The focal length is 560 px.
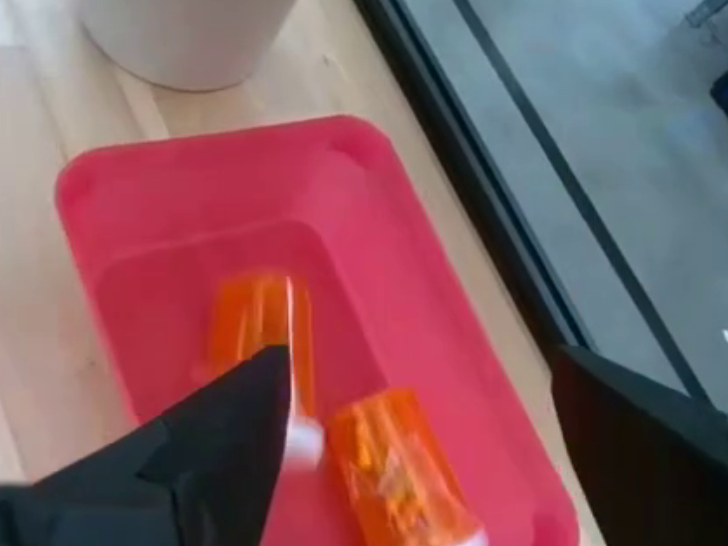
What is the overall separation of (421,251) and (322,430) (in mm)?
88

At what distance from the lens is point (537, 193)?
1877 mm

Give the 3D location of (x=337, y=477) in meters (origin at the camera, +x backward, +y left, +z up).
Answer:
(-0.240, 0.011, -0.089)

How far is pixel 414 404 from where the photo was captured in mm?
234

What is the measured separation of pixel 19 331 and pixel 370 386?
0.487 ft

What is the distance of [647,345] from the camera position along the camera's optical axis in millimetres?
1805

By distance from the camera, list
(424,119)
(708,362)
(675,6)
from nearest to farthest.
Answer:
(424,119)
(708,362)
(675,6)

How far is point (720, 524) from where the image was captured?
62 millimetres

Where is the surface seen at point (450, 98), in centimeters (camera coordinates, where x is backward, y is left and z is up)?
(-34.0, -5.2, 10.6)

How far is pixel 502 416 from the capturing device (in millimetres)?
217

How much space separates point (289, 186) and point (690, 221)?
2.345 metres

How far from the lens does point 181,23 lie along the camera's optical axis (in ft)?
0.793

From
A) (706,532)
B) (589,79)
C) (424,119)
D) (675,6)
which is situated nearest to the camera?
(706,532)

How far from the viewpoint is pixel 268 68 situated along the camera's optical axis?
314 mm

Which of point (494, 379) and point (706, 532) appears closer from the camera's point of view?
point (706, 532)

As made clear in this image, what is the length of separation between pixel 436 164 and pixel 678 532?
290mm

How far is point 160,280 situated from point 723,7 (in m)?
3.900

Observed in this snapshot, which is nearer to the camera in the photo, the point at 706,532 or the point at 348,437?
the point at 706,532

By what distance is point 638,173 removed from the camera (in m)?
2.164

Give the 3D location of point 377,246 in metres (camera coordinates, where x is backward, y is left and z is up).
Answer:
(-0.251, -0.006, 0.012)

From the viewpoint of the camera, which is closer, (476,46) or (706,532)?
(706,532)

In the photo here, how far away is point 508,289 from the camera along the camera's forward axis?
323 millimetres

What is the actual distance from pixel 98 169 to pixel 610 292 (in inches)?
73.97
